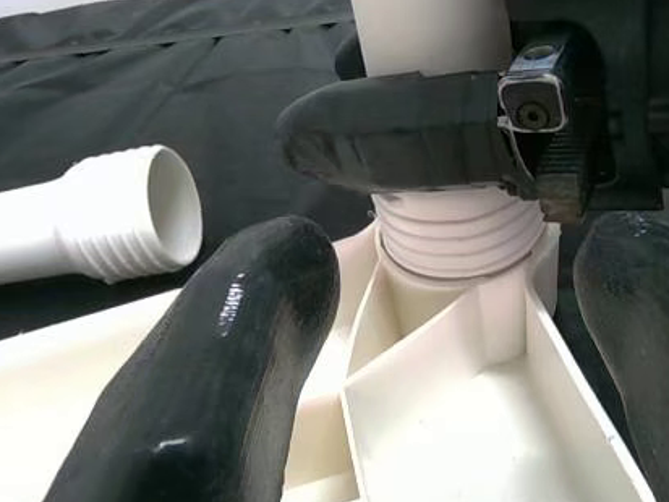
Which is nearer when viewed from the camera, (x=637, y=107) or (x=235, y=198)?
(x=637, y=107)

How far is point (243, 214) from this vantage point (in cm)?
34.1

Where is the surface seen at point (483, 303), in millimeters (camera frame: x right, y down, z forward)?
(45, 16, 196)

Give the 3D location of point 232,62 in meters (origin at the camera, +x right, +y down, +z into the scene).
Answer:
(-0.082, -0.152, 0.530)

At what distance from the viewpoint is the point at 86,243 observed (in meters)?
0.268

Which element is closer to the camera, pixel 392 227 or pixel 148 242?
pixel 392 227

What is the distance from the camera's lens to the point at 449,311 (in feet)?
0.632

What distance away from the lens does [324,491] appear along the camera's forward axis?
0.658ft

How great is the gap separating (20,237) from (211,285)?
24.3 cm

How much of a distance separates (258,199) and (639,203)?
9.19 inches

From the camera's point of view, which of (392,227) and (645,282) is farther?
(392,227)

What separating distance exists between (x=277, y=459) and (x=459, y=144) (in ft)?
0.278

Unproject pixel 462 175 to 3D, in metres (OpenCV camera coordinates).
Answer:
(0.029, -0.017, 0.144)

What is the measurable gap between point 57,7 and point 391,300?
72.6 centimetres

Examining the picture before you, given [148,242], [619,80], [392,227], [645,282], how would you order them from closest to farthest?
1. [645,282]
2. [619,80]
3. [392,227]
4. [148,242]

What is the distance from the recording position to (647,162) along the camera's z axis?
0.130m

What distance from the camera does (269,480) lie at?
0.072 metres

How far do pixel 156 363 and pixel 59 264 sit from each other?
9.58 inches

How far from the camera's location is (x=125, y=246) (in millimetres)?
264

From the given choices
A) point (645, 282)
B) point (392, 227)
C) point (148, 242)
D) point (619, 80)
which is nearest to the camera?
point (645, 282)

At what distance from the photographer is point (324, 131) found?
0.520 ft

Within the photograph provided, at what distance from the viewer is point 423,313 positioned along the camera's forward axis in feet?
0.665
